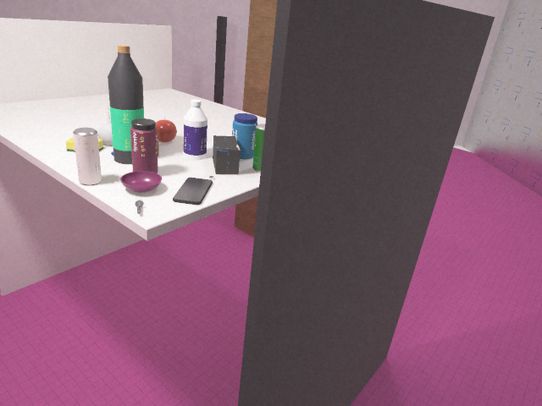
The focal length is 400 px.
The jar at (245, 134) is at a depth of 1.22 metres.
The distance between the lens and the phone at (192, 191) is 0.99 metres.
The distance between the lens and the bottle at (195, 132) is 1.17 metres.
